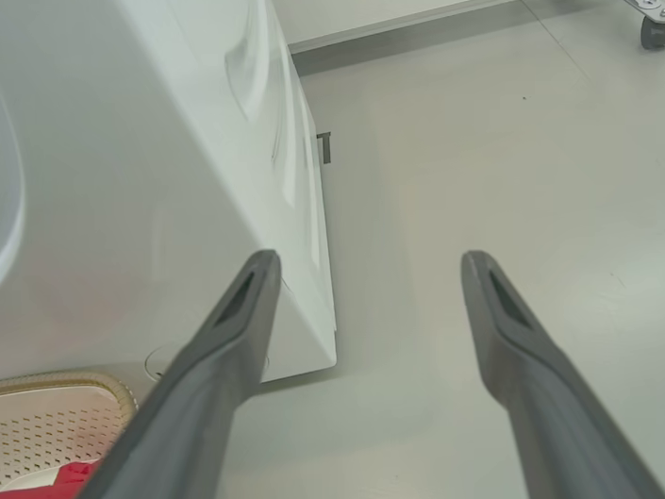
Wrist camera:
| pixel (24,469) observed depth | 0.400 m. |
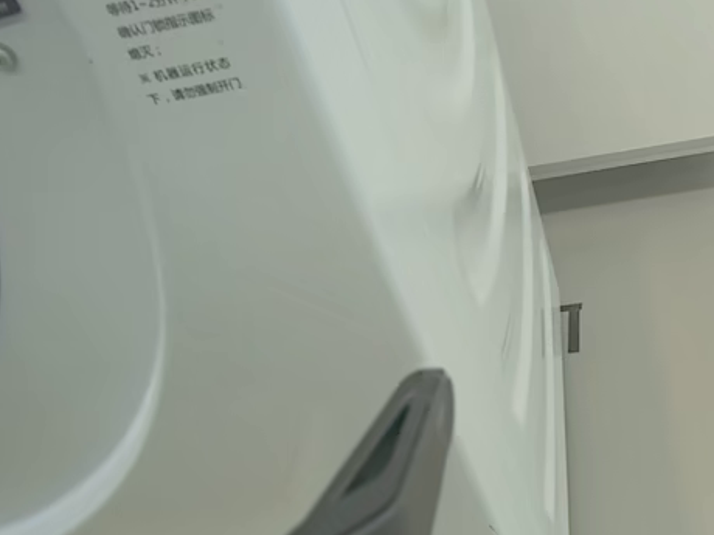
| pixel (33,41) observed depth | 0.237 m. |
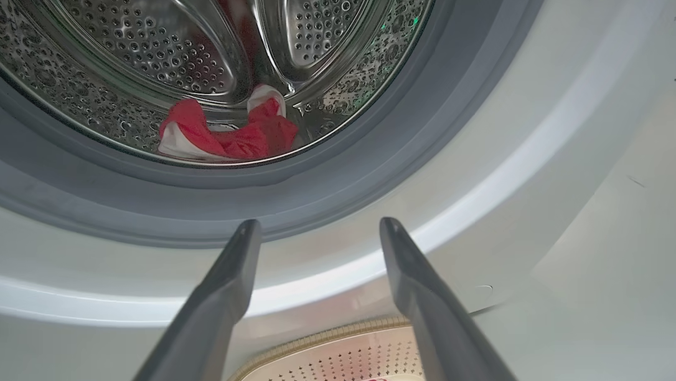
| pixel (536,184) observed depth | 0.222 m. |
